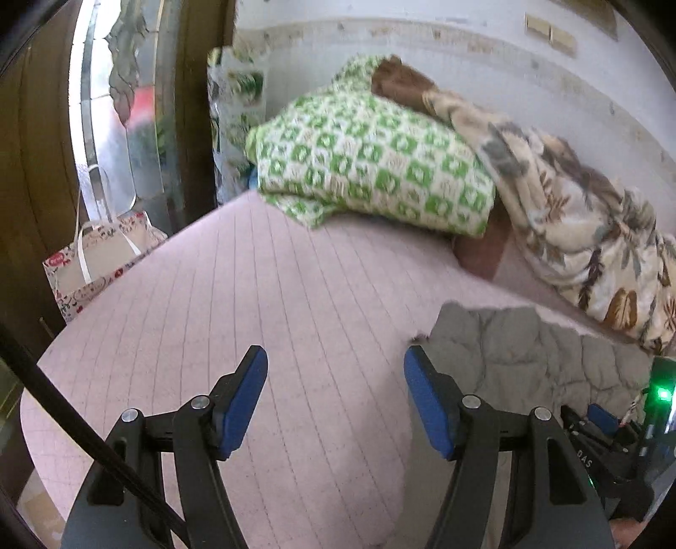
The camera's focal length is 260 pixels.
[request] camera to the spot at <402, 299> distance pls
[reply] Somewhere near 15.4 inches.
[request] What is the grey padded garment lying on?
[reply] The pink bed cover
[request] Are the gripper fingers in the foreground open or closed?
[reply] Open
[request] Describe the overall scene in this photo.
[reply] A bedroom is seen past black gripper fingers with blue pads, with a pale pink bed filling much of the view. Patterned bedding is piled against the far wall, and a grey padded garment lies at the near right. A bag hangs by a dark wooden panel on the left, near a tall mirror or glass pane.
